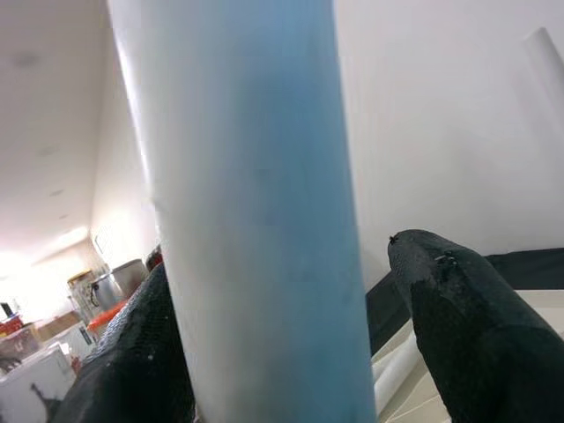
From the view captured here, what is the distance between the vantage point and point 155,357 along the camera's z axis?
6.1 centimetres

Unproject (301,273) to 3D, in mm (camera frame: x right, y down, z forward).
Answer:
(3, 10, 58)

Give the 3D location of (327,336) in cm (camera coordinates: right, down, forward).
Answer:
(0.7, 2.1, 6.2)

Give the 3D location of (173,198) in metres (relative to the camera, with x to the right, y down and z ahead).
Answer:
(-0.018, -0.002, 0.059)

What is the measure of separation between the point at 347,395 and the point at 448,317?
2.4 centimetres

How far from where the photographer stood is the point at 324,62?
60mm

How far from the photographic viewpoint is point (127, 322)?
0.212 ft

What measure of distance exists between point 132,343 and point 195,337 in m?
0.010

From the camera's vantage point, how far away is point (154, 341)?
6.3 cm

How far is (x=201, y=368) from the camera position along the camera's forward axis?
63mm

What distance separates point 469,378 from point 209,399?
1.80 inches

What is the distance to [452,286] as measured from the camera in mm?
68

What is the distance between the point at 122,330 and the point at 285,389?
30mm

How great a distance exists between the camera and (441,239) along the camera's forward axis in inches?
3.37

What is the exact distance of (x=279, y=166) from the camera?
0.186 ft

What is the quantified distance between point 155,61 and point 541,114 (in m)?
0.644

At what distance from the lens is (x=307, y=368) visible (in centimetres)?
6.0
